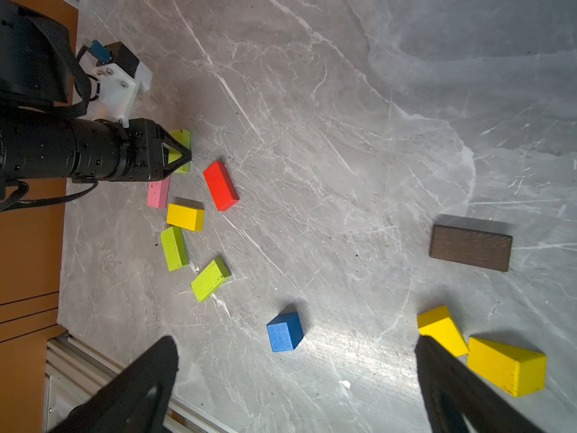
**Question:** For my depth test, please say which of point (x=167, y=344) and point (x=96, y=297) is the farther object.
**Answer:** Point (x=96, y=297).

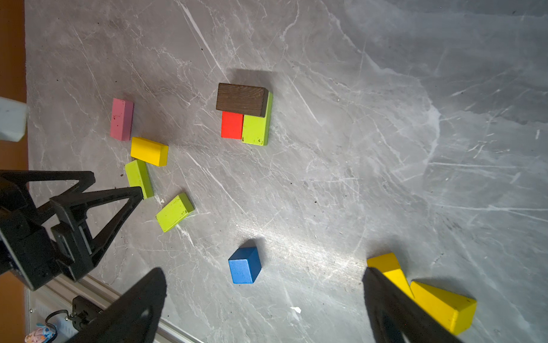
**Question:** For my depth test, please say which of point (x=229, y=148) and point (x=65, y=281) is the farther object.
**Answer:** Point (x=65, y=281).

